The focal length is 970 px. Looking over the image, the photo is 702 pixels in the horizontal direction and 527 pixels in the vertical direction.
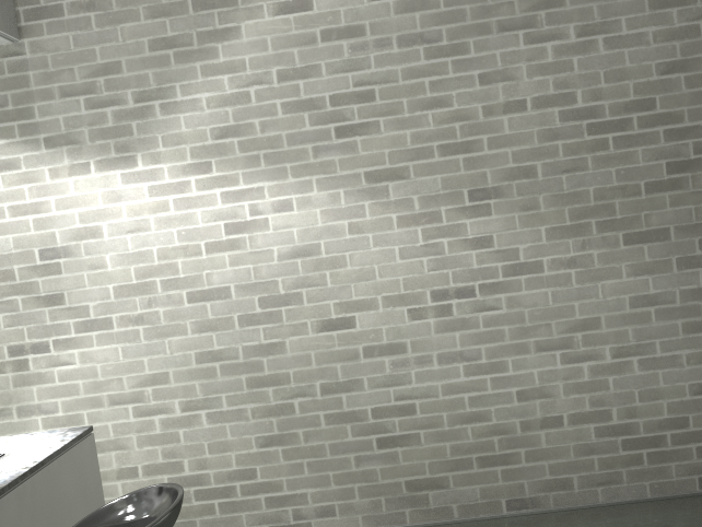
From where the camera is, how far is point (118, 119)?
542 cm

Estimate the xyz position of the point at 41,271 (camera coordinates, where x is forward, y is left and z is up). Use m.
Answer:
(5.47, 1.76, -0.05)

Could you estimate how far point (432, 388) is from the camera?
17.8ft

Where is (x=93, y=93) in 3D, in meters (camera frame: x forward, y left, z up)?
(5.42, 1.43, 0.94)

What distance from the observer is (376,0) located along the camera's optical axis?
17.5 feet

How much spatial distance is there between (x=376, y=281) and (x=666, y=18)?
2.08 m

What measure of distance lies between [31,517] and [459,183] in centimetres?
288

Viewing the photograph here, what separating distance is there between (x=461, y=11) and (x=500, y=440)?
2.36 meters

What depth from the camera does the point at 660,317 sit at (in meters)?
5.35

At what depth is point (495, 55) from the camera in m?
5.32

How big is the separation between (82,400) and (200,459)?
0.76 meters

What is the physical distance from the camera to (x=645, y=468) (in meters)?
5.38

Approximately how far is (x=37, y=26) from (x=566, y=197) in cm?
306

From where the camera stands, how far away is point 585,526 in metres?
5.09

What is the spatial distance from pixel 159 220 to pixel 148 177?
243mm

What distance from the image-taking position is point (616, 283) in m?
5.35

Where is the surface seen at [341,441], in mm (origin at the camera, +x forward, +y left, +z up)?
(5443, 53, -1006)

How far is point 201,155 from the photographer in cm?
540
